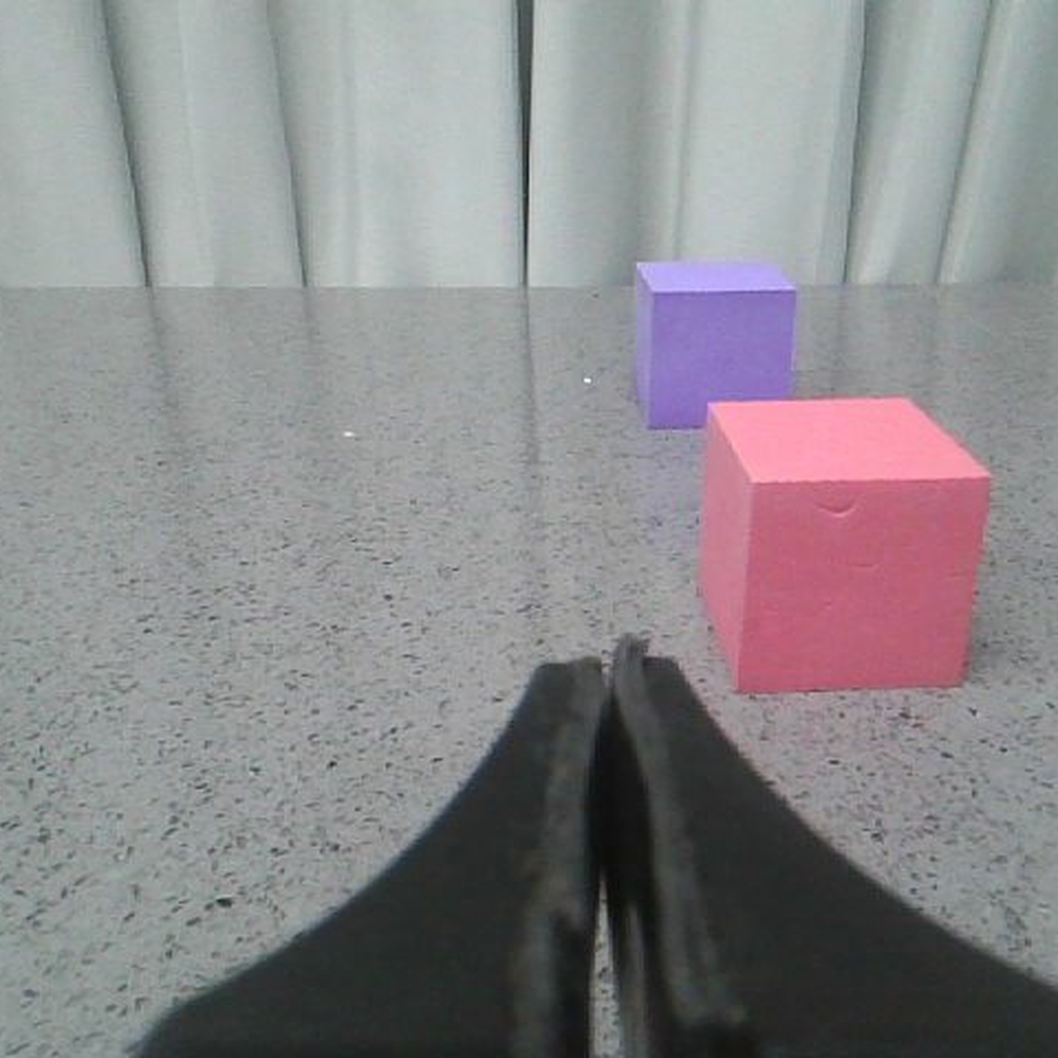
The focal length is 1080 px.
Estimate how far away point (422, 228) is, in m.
0.701
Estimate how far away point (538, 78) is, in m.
0.662
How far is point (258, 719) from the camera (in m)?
0.270
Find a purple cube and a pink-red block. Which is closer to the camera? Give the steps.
Purple cube: at (713, 318), depth: about 44.9 cm
Pink-red block: at (845, 512), depth: about 26.3 cm
Comparison: 26.3 < 44.9
Closer: pink-red block
